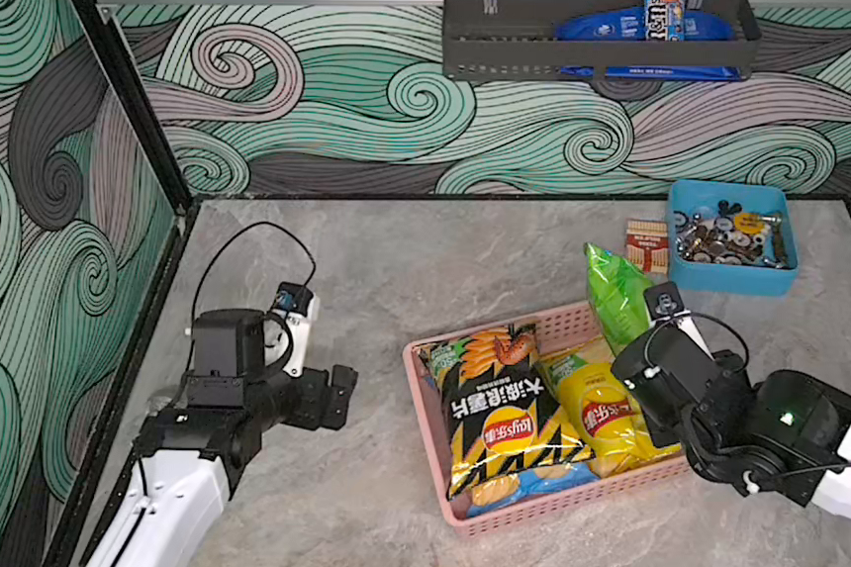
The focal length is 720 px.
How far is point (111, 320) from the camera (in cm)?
106.2
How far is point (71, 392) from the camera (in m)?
0.961
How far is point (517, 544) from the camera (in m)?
0.860
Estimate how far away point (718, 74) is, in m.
0.912
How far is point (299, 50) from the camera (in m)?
1.066
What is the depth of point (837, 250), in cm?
117.2
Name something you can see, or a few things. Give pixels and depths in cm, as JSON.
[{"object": "black potato chips bag", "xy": [506, 417], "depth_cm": 82.7}, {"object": "blue potato chips bag", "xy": [538, 484], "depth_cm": 86.5}, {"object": "blue cookie package", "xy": [613, 25], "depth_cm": 94.7}, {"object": "small blue snack pack", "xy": [663, 4], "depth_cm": 92.5}]
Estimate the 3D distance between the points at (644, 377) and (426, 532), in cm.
44.6
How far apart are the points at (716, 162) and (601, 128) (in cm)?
21.6
